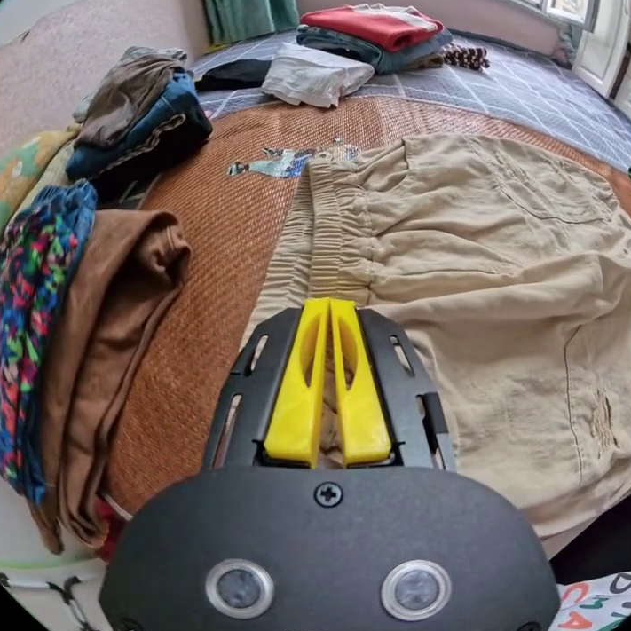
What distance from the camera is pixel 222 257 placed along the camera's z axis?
26.0cm

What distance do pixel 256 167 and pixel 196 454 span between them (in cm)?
36.7

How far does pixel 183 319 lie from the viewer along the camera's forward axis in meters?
0.239

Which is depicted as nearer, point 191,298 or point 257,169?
point 191,298

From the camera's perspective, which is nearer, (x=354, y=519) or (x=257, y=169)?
(x=354, y=519)

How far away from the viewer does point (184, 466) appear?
18.2cm

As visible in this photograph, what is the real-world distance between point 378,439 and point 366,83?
0.701m

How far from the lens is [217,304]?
9.31 inches

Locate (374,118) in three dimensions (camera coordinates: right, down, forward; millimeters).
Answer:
(102, -358, 359)

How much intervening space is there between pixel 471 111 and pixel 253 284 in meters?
0.610

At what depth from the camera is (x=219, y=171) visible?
33.2 cm

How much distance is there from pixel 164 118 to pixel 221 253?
298 mm

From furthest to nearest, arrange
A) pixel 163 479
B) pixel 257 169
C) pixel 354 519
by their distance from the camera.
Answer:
pixel 257 169, pixel 163 479, pixel 354 519

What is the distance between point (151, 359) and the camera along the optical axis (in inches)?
8.93

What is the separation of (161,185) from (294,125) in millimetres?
260

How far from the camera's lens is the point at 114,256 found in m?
0.207

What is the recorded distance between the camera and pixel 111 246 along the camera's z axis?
8.31 inches

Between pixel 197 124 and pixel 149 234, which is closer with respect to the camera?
pixel 149 234

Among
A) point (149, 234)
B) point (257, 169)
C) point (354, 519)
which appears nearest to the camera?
point (354, 519)

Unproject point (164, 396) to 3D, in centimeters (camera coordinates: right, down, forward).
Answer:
(-14.5, 7.8, 20.9)

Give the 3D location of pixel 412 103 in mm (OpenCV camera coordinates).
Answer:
(198, -448, 383)

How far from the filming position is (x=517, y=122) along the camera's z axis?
0.364 meters

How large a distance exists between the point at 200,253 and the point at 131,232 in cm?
8.2
